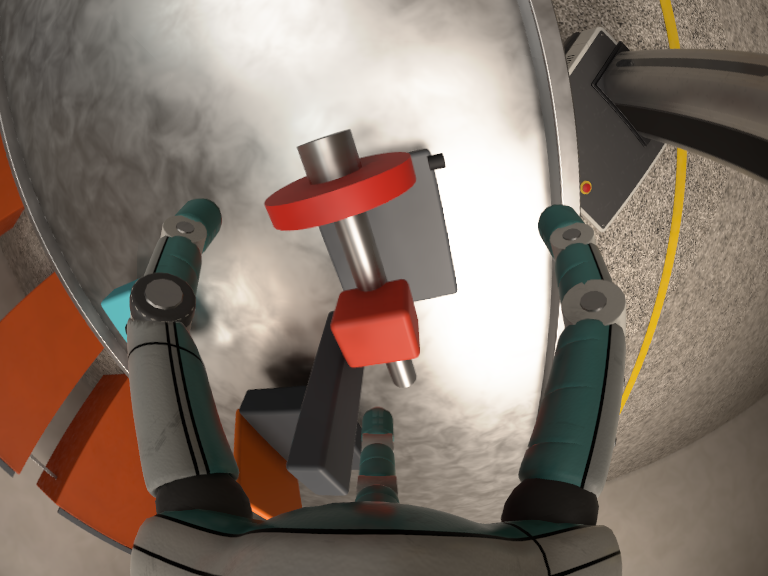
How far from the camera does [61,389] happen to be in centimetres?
131.7

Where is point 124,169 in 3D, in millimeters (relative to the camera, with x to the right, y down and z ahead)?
(-381, -174, 329)

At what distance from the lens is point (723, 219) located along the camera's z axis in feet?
3.433

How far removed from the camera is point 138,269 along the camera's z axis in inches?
16.68

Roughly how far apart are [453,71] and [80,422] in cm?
321.3

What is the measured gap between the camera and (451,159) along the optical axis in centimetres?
32.4

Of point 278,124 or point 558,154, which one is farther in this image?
point 278,124

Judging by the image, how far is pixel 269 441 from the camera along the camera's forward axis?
511 mm

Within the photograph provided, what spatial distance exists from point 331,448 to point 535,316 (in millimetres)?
367

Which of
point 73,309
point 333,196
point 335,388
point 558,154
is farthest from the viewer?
point 73,309

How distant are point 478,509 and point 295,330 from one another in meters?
1.024

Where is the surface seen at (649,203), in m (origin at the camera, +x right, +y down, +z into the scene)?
(1.267, -0.403, 1.090)

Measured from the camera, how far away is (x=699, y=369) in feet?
5.713

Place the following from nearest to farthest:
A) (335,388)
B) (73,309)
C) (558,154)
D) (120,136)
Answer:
(335,388)
(558,154)
(120,136)
(73,309)

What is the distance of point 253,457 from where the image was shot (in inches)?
16.98

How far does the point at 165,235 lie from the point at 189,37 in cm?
36.2

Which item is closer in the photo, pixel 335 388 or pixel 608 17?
pixel 335 388

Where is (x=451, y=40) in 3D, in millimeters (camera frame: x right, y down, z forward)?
(70, -255, 250)

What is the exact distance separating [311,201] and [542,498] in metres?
0.154

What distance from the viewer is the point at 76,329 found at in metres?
1.571

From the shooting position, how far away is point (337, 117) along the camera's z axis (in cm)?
30.3

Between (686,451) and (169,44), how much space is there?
5987 mm

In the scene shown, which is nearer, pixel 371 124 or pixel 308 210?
pixel 308 210
